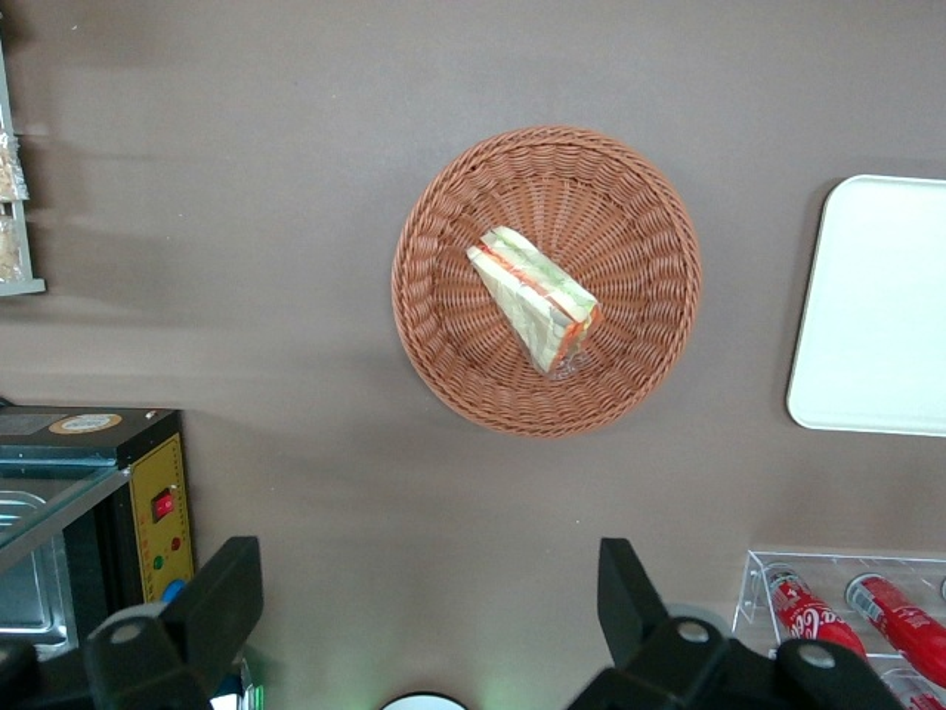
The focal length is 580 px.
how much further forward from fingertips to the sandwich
339 mm ahead.
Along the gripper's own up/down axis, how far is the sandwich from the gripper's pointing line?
Roughly 51 mm up.
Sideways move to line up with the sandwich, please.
62 mm right to line up with the sandwich.
